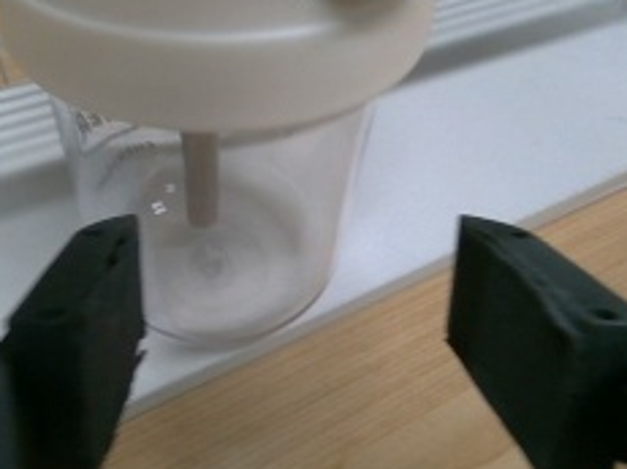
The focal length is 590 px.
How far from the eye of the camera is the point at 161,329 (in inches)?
6.32

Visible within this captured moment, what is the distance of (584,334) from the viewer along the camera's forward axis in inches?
2.89

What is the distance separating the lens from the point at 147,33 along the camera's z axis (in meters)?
0.080

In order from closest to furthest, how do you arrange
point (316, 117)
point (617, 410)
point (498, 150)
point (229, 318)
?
point (617, 410) < point (316, 117) < point (229, 318) < point (498, 150)

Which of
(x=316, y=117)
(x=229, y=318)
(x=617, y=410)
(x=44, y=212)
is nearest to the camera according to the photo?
(x=617, y=410)

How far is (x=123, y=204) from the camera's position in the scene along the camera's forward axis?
0.122 metres

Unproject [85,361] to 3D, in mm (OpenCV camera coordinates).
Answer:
(-27, 15, 68)

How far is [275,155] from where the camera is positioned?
108mm

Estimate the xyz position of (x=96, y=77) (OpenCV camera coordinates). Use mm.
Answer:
(-33, -24, 87)

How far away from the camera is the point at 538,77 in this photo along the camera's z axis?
10.76 inches

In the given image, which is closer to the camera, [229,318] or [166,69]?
[166,69]

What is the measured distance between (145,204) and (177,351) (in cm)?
5.7

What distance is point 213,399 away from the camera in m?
0.171

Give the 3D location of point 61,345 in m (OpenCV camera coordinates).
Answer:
(-0.029, 0.013, 0.066)

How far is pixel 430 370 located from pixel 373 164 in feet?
0.252

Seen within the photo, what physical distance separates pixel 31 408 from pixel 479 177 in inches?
7.38

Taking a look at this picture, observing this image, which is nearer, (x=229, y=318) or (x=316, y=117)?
(x=316, y=117)

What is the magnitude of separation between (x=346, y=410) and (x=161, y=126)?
0.114m

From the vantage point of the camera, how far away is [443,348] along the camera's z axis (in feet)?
0.635

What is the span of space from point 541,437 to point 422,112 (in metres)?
0.182

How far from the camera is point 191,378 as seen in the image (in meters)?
0.161

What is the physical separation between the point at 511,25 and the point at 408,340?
18.6 cm

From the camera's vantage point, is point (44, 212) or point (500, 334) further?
point (44, 212)
